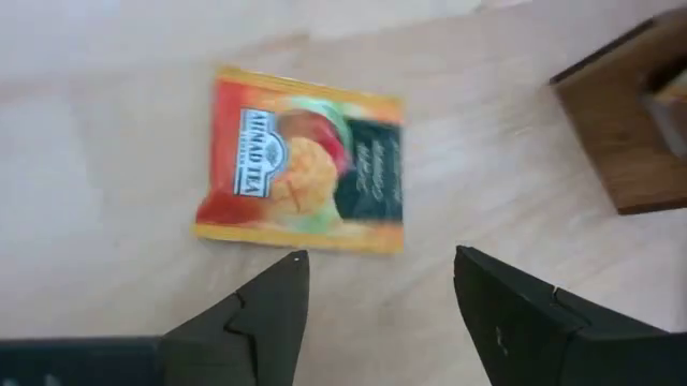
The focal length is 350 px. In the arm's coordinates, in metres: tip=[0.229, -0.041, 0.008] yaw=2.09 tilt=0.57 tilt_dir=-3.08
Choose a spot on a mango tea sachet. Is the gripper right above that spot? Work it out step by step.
Mango tea sachet: at (303, 161)
Where the gripper would land: (359, 256)
Gap right in the picture ≈ -0.021 m
Gap up in the picture ≈ 0.033 m
Picture right, in the arm's axes = (cos(yaw), sin(yaw)) = (cos(2.09), sin(2.09)) = (-0.496, 0.868)
Picture up, in the arm's axes = (-sin(yaw), cos(yaw)) = (-0.868, -0.496)
Move = gap right * picture right + gap up * picture up = -0.021 * (-0.496, 0.868) + 0.033 * (-0.868, -0.496) = (-0.018, -0.035) m
Target = tip + move = (0.229, -0.041) + (-0.018, -0.035) = (0.211, -0.076) m
Distance to move = sqrt((-0.018)^2 + (-0.035)^2) = 0.039 m
Lined up (within 0.02 m)? 0.039 >= 0.02, so no
